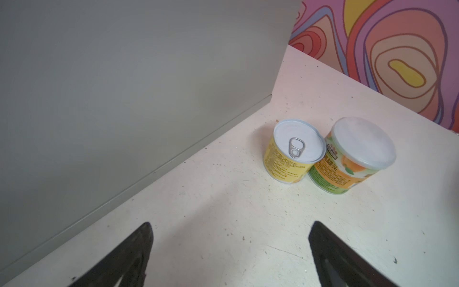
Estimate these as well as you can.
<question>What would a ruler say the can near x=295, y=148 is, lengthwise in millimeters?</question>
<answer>94 millimetres</answer>
